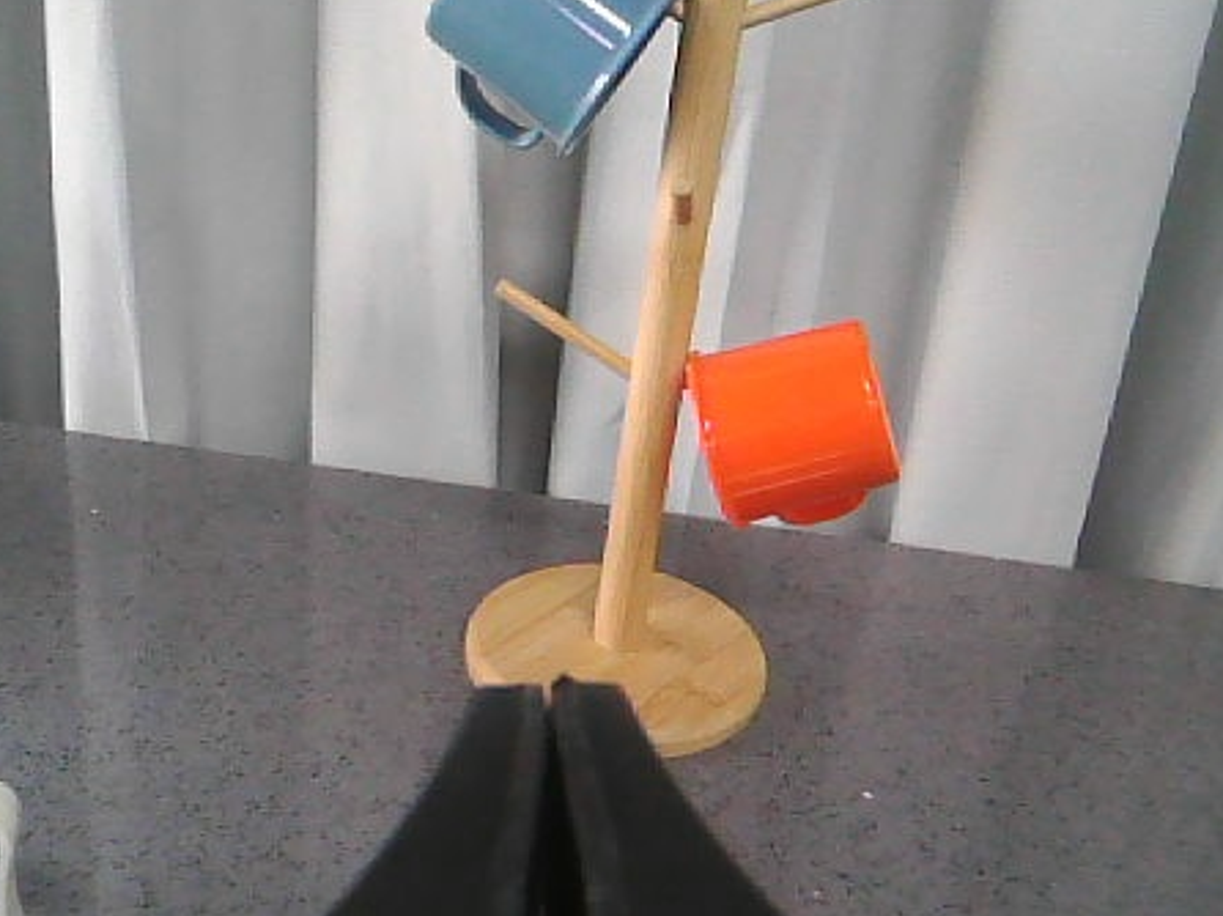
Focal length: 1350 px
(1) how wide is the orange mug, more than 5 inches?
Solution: no
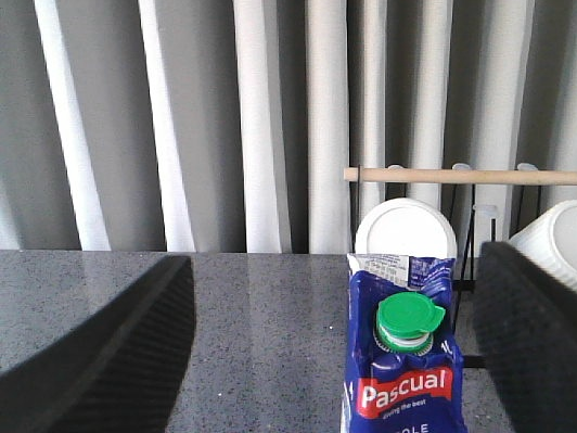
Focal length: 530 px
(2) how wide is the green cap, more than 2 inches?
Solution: no
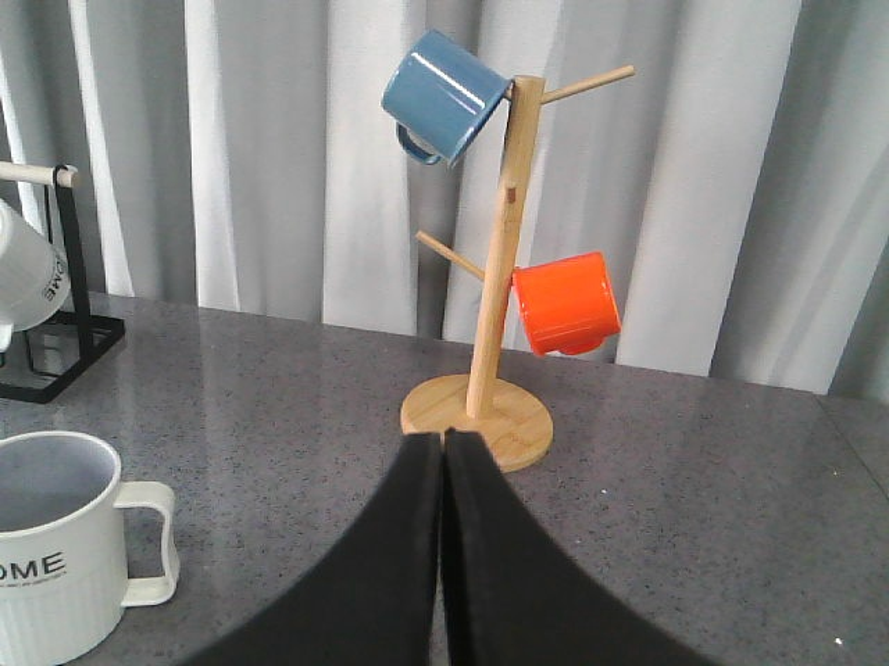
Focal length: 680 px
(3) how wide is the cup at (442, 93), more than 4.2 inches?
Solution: no
